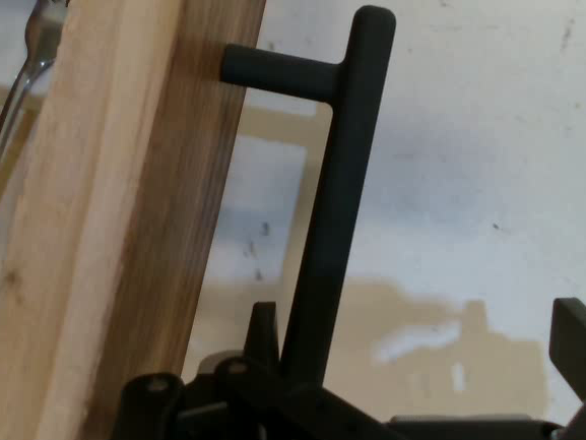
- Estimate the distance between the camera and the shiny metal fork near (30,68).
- about 28 cm
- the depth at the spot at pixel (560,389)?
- about 26 cm
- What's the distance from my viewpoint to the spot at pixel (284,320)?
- about 27 cm
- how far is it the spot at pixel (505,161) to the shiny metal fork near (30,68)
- about 22 cm
